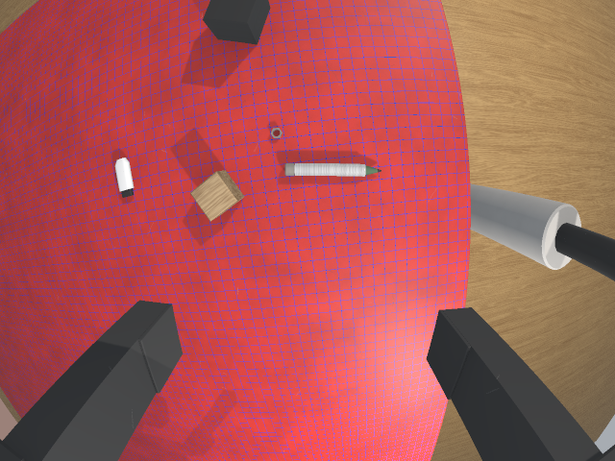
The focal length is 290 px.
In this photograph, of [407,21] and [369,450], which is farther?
[369,450]

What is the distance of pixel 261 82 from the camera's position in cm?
25.3

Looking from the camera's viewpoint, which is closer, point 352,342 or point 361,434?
point 352,342

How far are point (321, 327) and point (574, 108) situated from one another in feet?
6.10

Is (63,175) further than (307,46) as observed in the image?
Yes

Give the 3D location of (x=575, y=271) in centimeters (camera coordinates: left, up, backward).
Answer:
(-171.4, -26.2, -124.8)

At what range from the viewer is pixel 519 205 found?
0.33m

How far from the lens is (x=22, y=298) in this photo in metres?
0.32

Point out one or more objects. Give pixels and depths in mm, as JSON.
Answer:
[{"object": "marker", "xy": [329, 169], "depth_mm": 261}, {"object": "cube", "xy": [216, 194], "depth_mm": 246}, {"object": "nut", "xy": [274, 130], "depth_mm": 260}, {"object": "plug", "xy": [124, 177], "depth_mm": 263}, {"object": "block", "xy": [236, 19], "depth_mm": 193}]

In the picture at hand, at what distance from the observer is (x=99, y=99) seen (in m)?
0.25

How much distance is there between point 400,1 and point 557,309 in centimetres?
202.7

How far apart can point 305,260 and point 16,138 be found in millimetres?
473

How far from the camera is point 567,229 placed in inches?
9.87

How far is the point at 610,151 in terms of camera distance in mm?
1061

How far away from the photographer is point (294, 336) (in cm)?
31.7

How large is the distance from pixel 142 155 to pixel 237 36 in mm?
159

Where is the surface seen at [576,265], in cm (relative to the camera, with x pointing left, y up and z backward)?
(-170.9, -22.3, -123.9)

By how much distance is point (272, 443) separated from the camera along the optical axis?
0.37 metres
